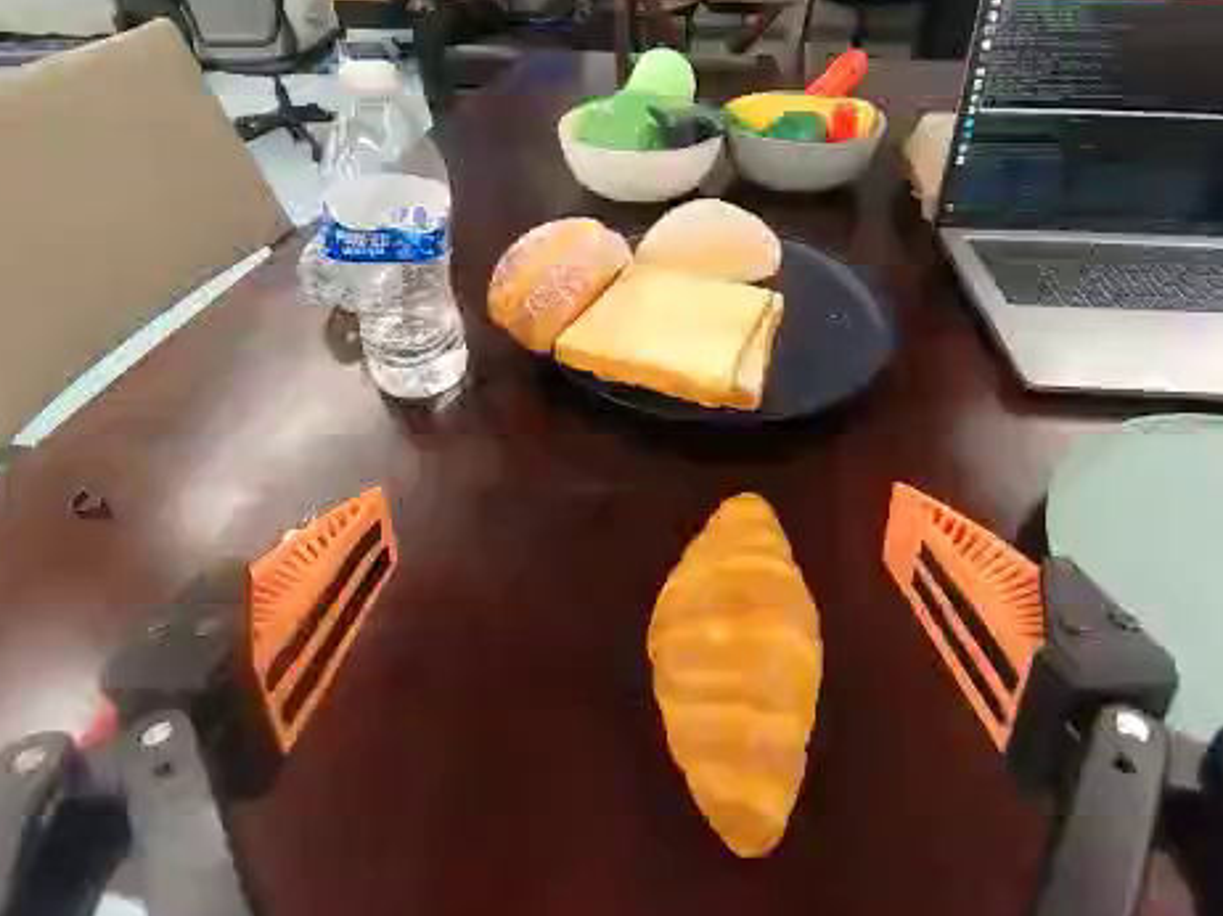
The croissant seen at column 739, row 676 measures 6.3 centimeters across.
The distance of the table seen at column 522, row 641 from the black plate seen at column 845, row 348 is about 27.8 centimeters.
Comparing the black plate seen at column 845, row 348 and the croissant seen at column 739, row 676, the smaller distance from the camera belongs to the croissant.
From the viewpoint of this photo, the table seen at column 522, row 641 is 27.1 centimeters away.
